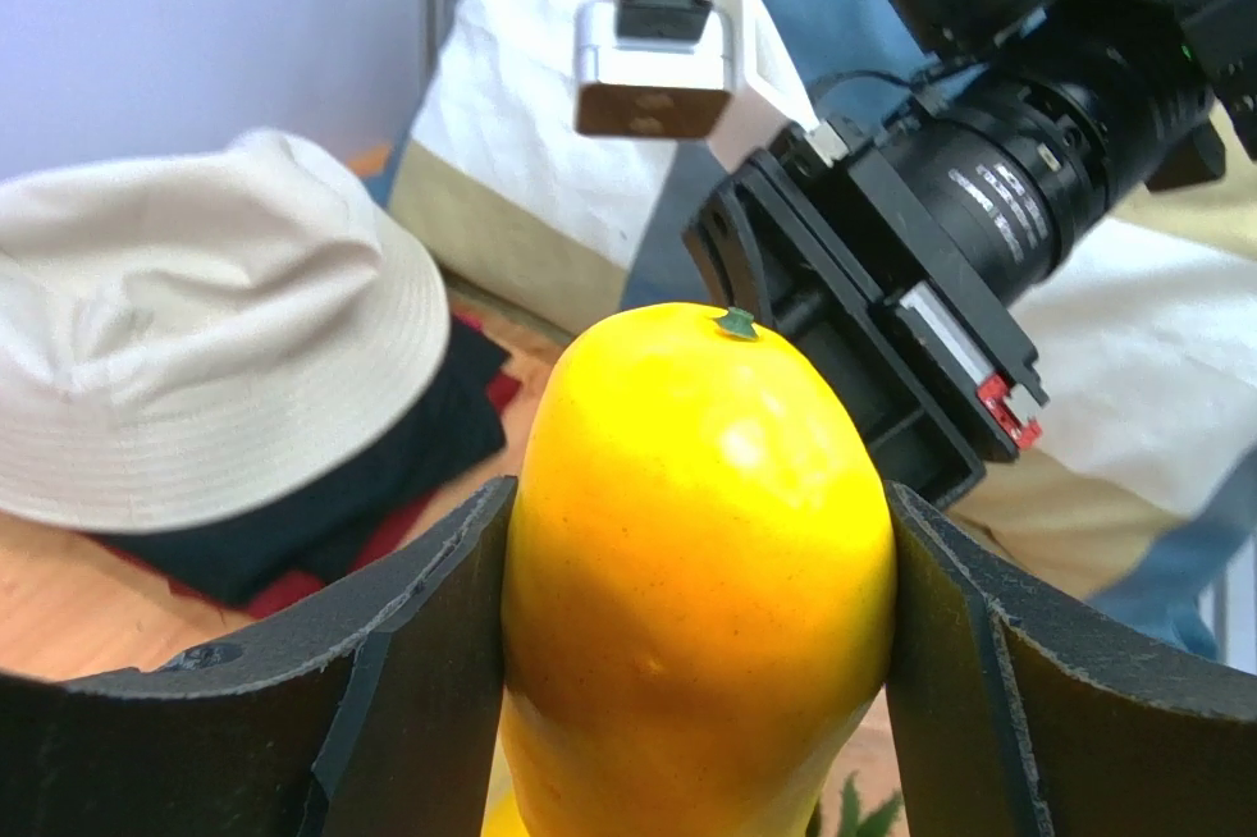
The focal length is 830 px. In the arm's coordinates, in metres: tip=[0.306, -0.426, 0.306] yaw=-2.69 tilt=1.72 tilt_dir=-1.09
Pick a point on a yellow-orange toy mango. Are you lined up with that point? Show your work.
Yellow-orange toy mango: pixel (702, 570)
Going straight down, the gripper lands at: (701, 510)
Gap right in the image ≈ -0.003 m
Gap up in the image ≈ -0.032 m
Image right, in the arm's axes = (cos(yaw), sin(yaw)) = (cos(-2.69), sin(-2.69)) = (-0.900, -0.436)
Image up, in the arm's axes = (-sin(yaw), cos(yaw)) = (0.436, -0.900)
Move = gap right × image right + gap up × image up = -0.003 × (-0.900, -0.436) + (-0.032) × (0.436, -0.900) = (-0.011, 0.030) m
New position = tip + move = (0.306, -0.426) + (-0.011, 0.030) = (0.295, -0.396) m
Distance to move = √((-0.011)² + 0.030²) = 0.032 m
Lined up (within 0.02 m)? 0.032 ≥ 0.02, so no
